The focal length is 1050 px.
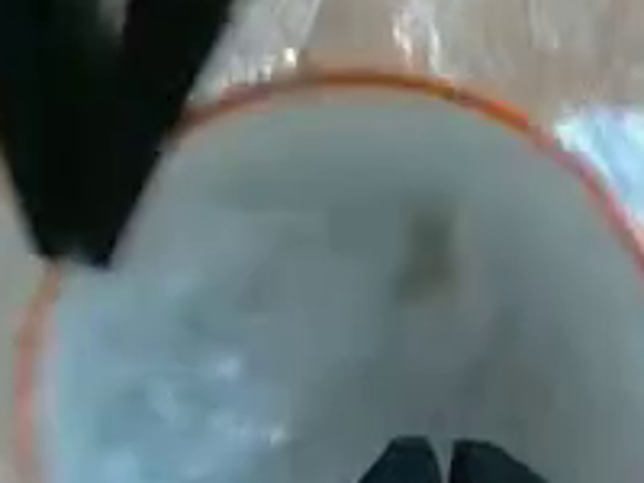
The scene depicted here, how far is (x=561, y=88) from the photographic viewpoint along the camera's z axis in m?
0.24

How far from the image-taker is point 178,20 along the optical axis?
10.4 centimetres

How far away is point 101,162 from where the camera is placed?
0.11 meters

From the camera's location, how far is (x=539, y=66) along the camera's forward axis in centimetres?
23.6

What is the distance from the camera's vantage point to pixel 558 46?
0.777ft

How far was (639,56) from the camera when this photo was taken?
23.7 centimetres

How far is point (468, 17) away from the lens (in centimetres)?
23.7
